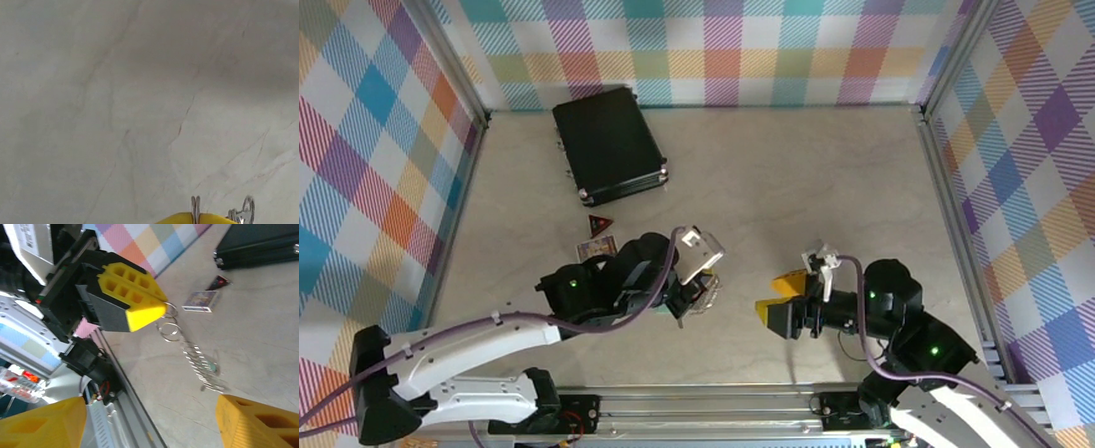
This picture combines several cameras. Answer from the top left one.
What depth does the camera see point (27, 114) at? Close to 39.3 cm.
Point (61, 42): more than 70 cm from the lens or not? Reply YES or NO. NO.
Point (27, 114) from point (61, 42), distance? Around 9.9 cm.
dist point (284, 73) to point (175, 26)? My estimate is 14.1 cm.
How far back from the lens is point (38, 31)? Somewhere near 44.9 cm.
